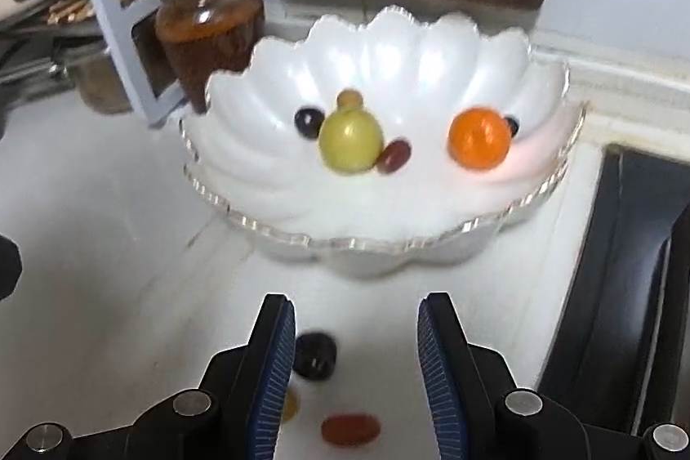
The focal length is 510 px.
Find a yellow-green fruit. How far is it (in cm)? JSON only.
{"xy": [350, 139], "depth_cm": 35.8}
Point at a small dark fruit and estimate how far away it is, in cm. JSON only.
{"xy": [309, 121], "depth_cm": 40.9}
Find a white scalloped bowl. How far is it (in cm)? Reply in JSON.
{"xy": [251, 165], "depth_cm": 38.5}
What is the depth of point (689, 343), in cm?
22.9
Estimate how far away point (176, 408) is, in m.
0.075
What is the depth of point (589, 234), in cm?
30.9
